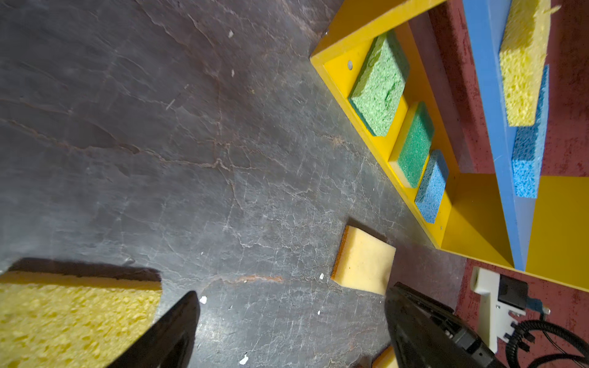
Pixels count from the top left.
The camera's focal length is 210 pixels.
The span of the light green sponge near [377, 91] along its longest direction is 11.4 centimetres.
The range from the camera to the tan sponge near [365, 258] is 28.2 centimetres.
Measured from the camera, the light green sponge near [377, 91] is 25.6 centimetres away.
